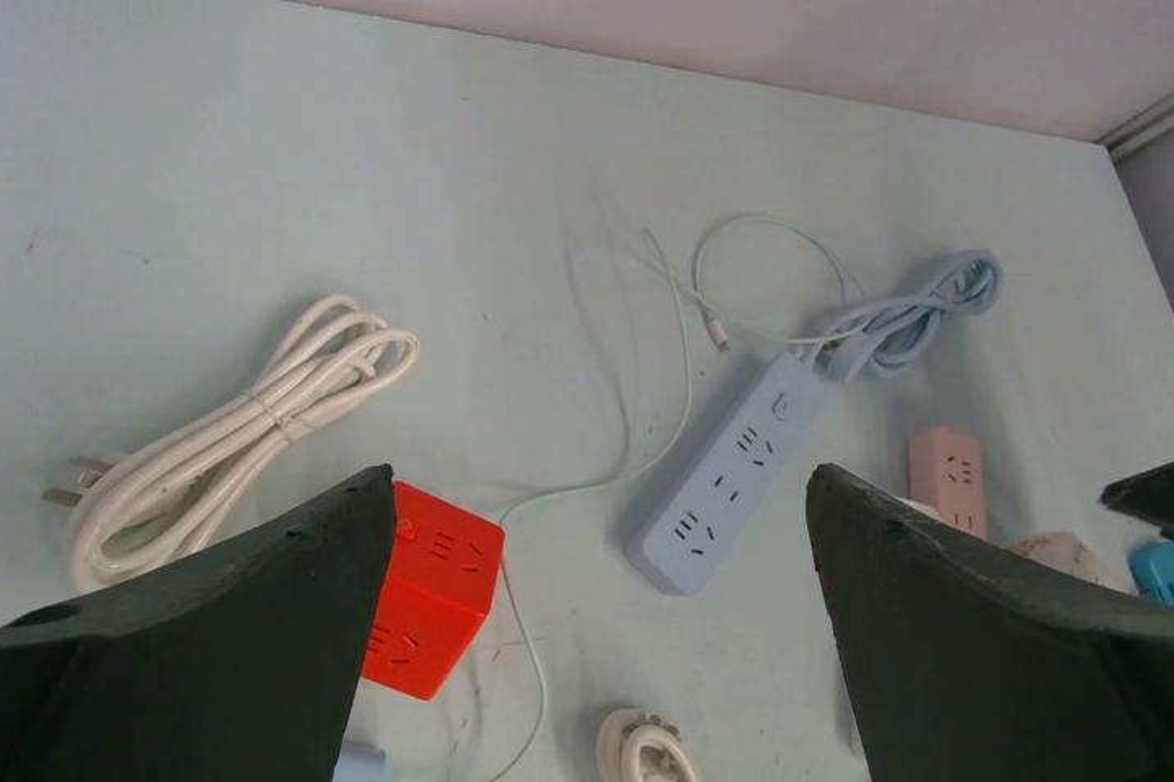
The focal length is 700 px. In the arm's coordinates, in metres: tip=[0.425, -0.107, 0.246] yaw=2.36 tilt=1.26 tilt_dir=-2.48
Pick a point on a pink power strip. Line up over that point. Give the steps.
Pink power strip: pixel (944, 452)
Spot straight below the gripper: (455, 570)
Offset right in the image ≈ 0.341 m
Offset up in the image ≈ 0.099 m
Image right, in the arm's axes = (cos(yaw), sin(yaw)) = (cos(2.36), sin(2.36)) = (-0.710, 0.704)
Image up, in the arm's axes = (-sin(yaw), cos(yaw)) = (-0.704, -0.710)
Move = offset right × image right + offset up × image up = 0.341 × (-0.710, 0.704) + 0.099 × (-0.704, -0.710) = (-0.312, 0.170) m
Target = tip + move = (0.425, -0.107) + (-0.312, 0.170) = (0.113, 0.063) m
Length of the move = √((-0.312)² + 0.170²) = 0.355 m
Lined up before the move (within 0.02 m)? 0.355 ≥ 0.02, so no
